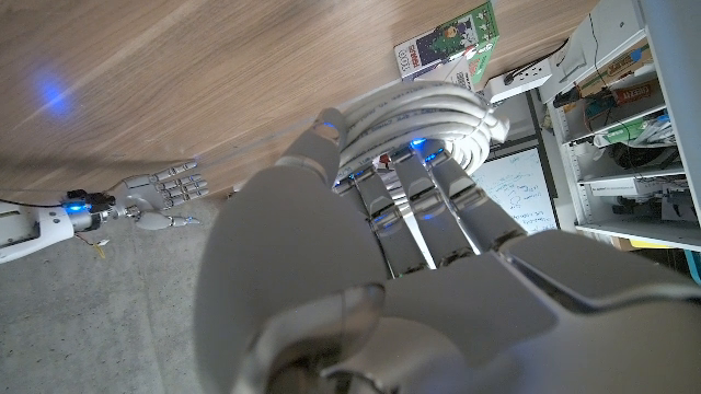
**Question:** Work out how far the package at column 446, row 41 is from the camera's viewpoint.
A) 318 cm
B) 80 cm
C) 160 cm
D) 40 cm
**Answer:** D

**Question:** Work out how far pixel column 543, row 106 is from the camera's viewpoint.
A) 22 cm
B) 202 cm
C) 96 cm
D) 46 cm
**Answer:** B

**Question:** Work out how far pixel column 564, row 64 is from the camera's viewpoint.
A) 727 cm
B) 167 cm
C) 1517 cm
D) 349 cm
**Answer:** B

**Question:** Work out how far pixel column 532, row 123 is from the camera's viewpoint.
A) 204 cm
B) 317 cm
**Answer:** A

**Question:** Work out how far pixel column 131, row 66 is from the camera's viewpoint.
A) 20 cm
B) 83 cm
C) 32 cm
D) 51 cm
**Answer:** C

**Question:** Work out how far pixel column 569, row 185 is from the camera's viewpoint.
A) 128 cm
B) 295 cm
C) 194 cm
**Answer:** C

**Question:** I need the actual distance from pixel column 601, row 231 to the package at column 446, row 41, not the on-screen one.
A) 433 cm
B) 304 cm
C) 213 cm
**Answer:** C

